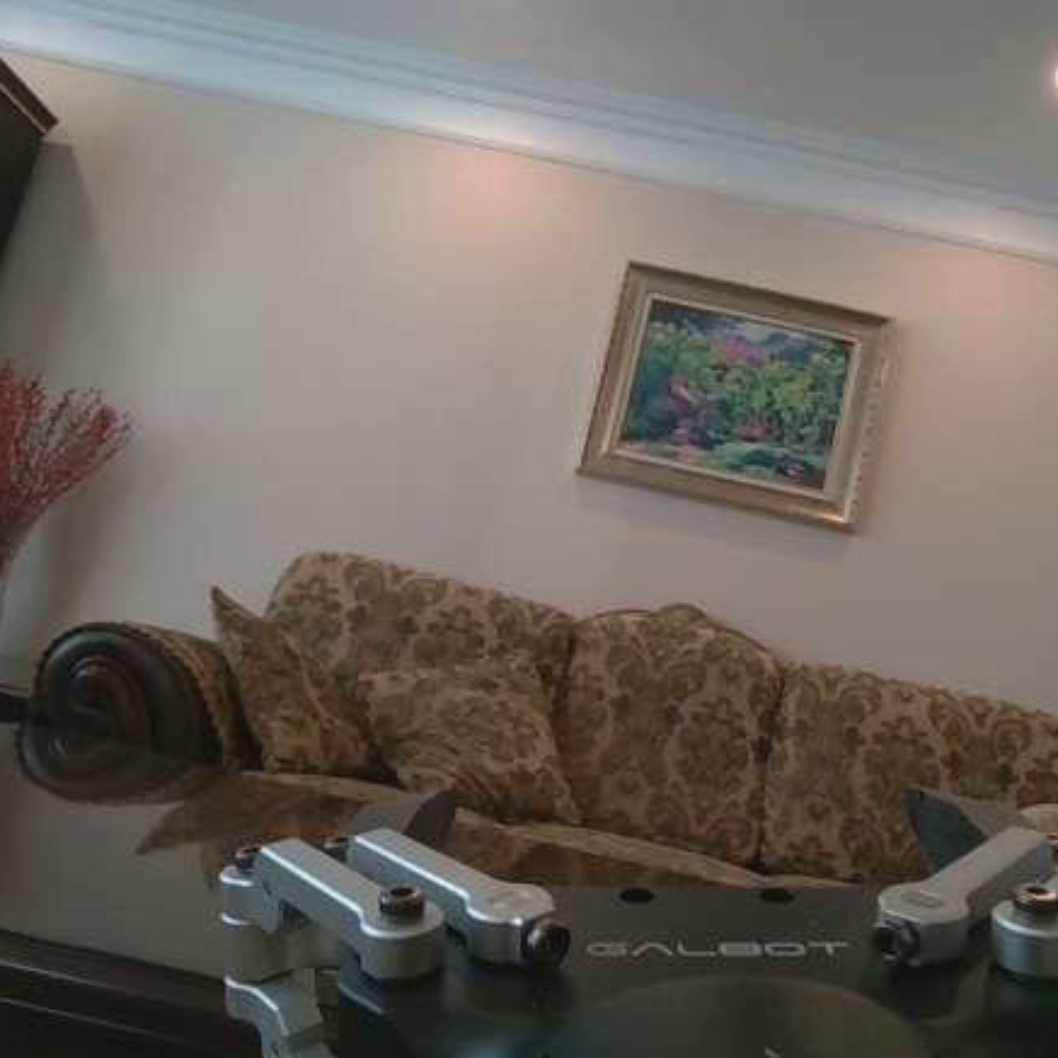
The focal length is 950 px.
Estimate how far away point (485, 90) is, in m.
2.763
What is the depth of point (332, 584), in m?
2.255
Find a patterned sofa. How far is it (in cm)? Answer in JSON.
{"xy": [650, 725], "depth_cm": 218.6}
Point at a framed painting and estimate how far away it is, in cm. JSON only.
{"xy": [734, 391], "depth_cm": 262.7}
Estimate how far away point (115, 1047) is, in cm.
45.9
